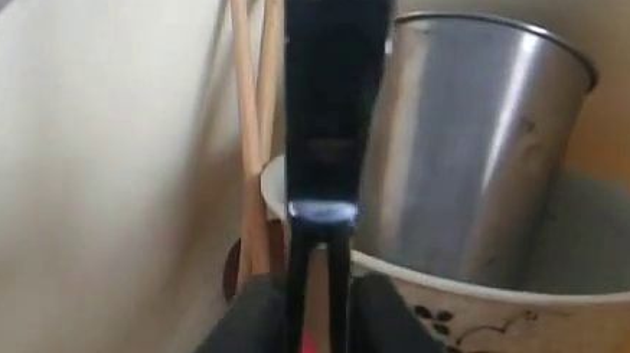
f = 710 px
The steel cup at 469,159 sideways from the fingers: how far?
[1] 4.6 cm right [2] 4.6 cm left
[1]
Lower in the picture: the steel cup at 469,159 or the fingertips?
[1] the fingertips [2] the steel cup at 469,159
[1]
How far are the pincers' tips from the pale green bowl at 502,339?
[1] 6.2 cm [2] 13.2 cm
[1]
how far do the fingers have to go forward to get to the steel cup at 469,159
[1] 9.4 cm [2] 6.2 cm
[1]
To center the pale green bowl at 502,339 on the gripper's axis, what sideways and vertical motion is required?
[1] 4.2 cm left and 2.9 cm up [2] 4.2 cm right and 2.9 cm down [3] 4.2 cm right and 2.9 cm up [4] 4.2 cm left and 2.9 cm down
[2]
